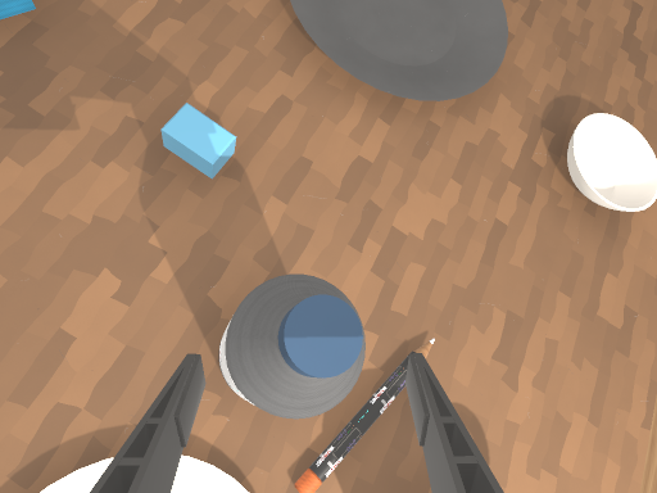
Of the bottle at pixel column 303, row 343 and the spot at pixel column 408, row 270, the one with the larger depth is the spot at pixel column 408, row 270.
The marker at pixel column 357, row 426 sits 28.3 centimetres from the camera.
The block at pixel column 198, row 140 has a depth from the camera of 29.2 centimetres.
